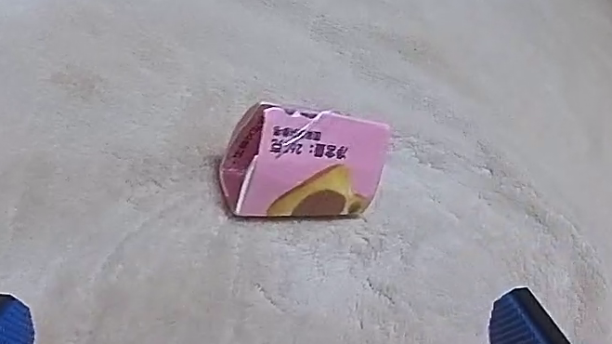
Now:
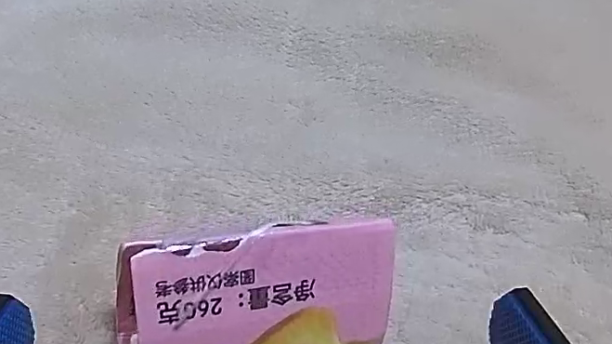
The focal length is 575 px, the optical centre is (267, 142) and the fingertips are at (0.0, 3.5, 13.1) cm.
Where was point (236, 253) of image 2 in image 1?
[314, 120]
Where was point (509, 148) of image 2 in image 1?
[445, 119]
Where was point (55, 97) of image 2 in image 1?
[171, 21]
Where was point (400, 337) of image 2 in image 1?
[377, 206]
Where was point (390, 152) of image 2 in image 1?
[373, 103]
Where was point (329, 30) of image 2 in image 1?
[338, 20]
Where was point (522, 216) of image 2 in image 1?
[450, 161]
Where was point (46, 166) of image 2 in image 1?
[170, 64]
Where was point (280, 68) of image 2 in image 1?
[307, 38]
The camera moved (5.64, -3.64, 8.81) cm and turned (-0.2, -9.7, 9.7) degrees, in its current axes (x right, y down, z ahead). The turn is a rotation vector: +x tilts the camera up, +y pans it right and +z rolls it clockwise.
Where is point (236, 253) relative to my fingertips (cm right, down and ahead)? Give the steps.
Same point in image 1: (314, 120)
Lens distortion: small
Corrected for the turn = (314, 120) rotated by (0.2, 9.7, -9.7) degrees = (409, 101)
Shift in x = 409 - 236 = 173 px
Pixels from centre = 409 - 267 = 142 px
Depth = (focal length * move right - pixels from centre * move ahead) / shift = (575 * 5.64 - 142 * 8.81) / 173 = (3243 - 1251.02) / 173 = 1991.98 / 173 = 11.5 cm
Right of the camera = (x - centre x) * depth / focal length = (236 - 267) * 11.5 / 575 = -0.6 cm
Down from the camera = (y - centre y) * depth / focal length = (253 - 142) * 11.5 / 575 = 2.2 cm
Offset = (right, down, depth) - fingertips = (-0.6, 2.2, 11.5) - (0.0, 3.5, 13.1) = (-0.6, -1.3, -1.6) cm
Would closing now pinch that exact spot? maybe
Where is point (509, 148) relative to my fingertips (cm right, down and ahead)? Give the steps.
Same point in image 1: (445, 119)
Lens distortion: large, but it mostly cancels out here
Corrected for the turn = (445, 119) rotated by (0.2, 9.7, -9.7) degrees = (551, 75)
Shift in y = 75 - 148 = -73 px
Pixels from centre = 75 - 142 = -67 px
Depth = (focal length * move down - pixels from centre * move ahead) / shift = (575 * (-3.64) - (-67) * 8.81) / (-73) = (-2093 - (-590.27)) / (-73) = -1502.73 / (-73) = 20.6 cm
Right of the camera: about 9.2 cm
Down from the camera: about 0.2 cm
Offset = (right, down, depth) - fingertips = (9.2, 0.2, 20.6) - (0.0, 3.5, 13.1) = (9.2, -3.3, 7.5) cm
Would closing now pinch that exact spot? no
